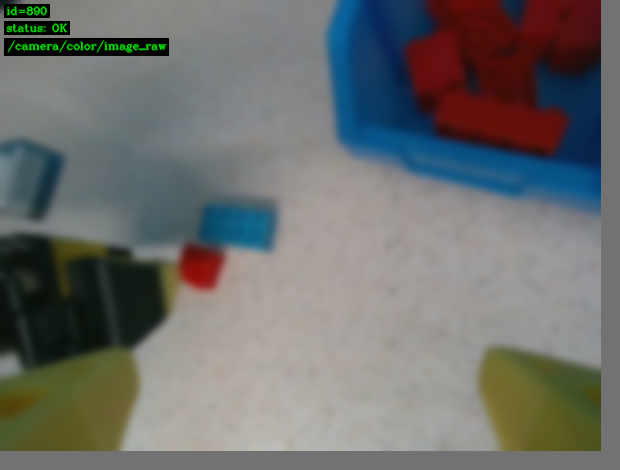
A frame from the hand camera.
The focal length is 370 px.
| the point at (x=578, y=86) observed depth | 230 mm |
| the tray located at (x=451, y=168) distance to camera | 220 mm |
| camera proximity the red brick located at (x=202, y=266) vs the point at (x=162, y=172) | The red brick located at (x=202, y=266) |
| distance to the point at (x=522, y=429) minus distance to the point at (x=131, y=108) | -328 mm |
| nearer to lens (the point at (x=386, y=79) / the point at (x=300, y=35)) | The point at (x=386, y=79) |
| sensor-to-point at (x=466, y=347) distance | 237 mm |
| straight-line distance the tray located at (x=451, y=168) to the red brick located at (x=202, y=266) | 206 mm |
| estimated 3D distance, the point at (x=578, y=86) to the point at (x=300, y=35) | 218 mm |
